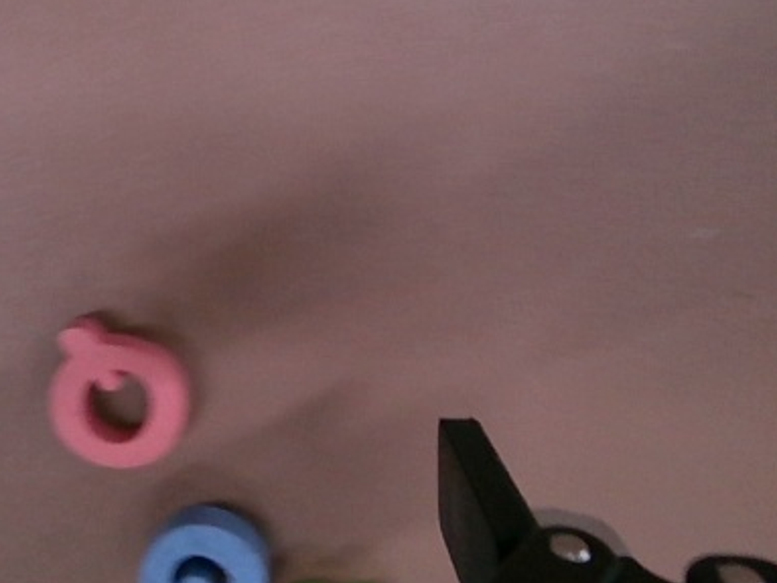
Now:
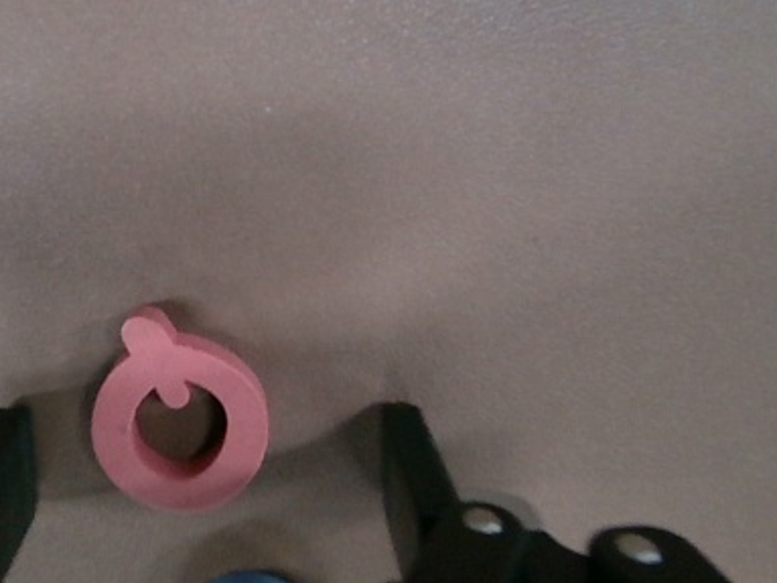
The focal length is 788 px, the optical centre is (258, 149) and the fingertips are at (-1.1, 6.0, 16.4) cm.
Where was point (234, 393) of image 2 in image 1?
[157, 374]
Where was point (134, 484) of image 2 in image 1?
[93, 451]
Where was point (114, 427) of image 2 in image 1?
[70, 411]
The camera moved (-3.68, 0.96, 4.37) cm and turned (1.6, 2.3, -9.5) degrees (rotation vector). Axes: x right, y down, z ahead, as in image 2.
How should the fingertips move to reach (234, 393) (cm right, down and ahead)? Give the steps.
In image 1: (157, 374)
Lens distortion: small
Corrected for the turn = (157, 374) rotated by (-1.6, -2.3, 9.5) degrees = (86, 377)
Disparity in x = 86 - 234 = -148 px
Pixels from centre = 86 - 258 = -172 px
Depth = (focal length · move right - pixels from centre · move ahead) / disparity = (788 · (-3.68) - (-172) · 4.37) / (-148) = (-2899.84 - (-751.64)) / (-148) = -2148.2 / (-148) = 14.5 cm
Right of the camera = (x - centre x) · depth / focal length = (234 - 258) · 14.5 / 788 = -0.4 cm
Down from the camera = (y - centre y) · depth / focal length = (393 - 149) · 14.5 / 788 = 4.5 cm
Offset = (right, down, depth) - fingertips = (-0.4, 4.5, 14.5) - (-1.1, 6.0, 16.4) = (0.7, -1.5, -1.9) cm
Between the fingers? maybe
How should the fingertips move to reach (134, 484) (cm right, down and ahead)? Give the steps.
In image 1: (93, 451)
Lens distortion: small
Corrected for the turn = (93, 451) rotated by (-1.6, -2.3, 9.5) degrees = (7, 445)
Disparity in x = 7 - 134 = -127 px
Pixels from centre = 7 - 258 = -251 px
Depth = (focal length · move right - pixels from centre · move ahead) / disparity = (788 · (-3.68) - (-251) · 4.37) / (-127) = (-2899.84 - (-1096.87)) / (-127) = -1802.97 / (-127) = 14.2 cm
Right of the camera = (x - centre x) · depth / focal length = (134 - 258) · 14.2 / 788 = -2.2 cm
Down from the camera = (y - centre y) · depth / focal length = (484 - 149) · 14.2 / 788 = 6.0 cm
Offset = (right, down, depth) - fingertips = (-2.2, 6.0, 14.2) - (-1.1, 6.0, 16.4) = (-1.1, 0.0, -2.2) cm
Between the fingers? yes
